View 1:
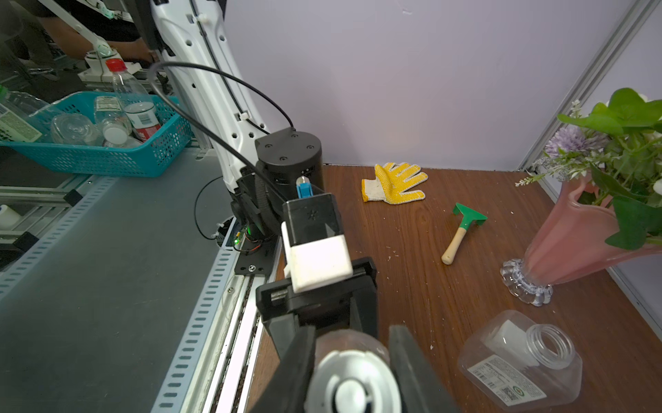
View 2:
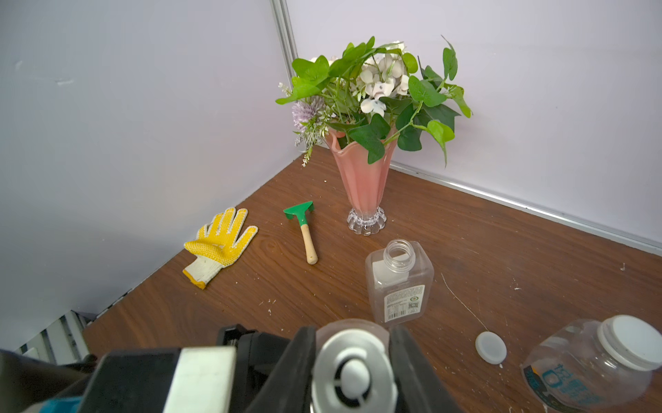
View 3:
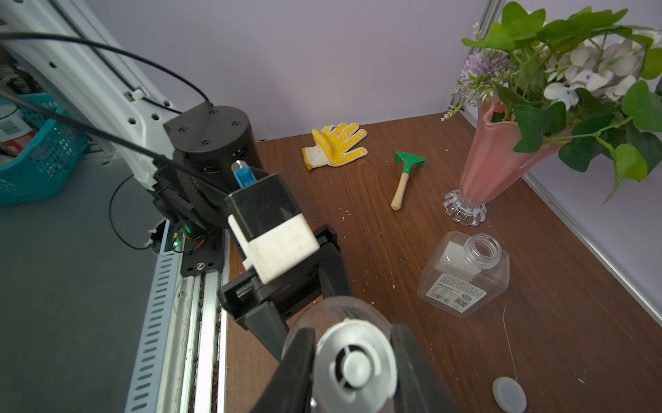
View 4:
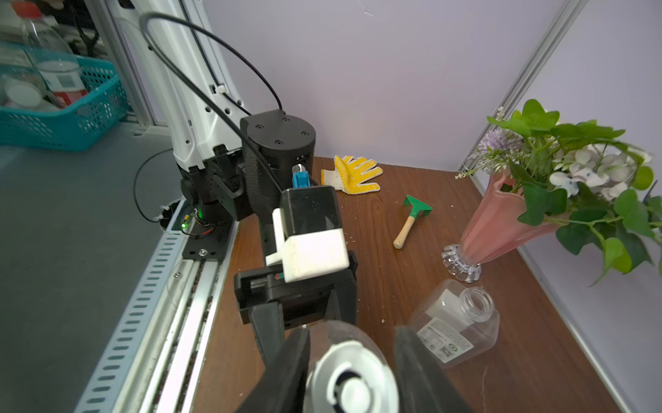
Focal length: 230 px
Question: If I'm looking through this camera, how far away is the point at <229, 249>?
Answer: Close to 0.465 m.

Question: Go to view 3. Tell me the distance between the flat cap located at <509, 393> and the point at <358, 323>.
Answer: Around 0.407 m, point to point.

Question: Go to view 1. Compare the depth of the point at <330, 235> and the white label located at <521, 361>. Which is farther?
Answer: The white label located at <521, 361> is farther.

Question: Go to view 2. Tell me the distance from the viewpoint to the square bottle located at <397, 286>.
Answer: It's roughly 0.321 m from the lens.

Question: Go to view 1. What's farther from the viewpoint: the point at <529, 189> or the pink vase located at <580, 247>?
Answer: The point at <529, 189>, I'd say.

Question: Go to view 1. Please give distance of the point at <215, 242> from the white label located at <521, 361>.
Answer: Around 0.555 m.

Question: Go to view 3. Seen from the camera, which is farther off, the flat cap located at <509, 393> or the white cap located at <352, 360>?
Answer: My answer is the flat cap.

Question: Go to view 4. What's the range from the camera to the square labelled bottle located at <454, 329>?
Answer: Roughly 0.324 m.

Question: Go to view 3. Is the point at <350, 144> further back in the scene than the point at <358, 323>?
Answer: yep

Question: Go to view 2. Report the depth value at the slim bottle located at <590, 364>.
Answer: 0.242 m.

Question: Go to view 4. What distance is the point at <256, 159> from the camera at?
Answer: Its depth is about 0.213 m.

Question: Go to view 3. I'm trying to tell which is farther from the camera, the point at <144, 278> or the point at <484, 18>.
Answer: The point at <484, 18> is the farther one.

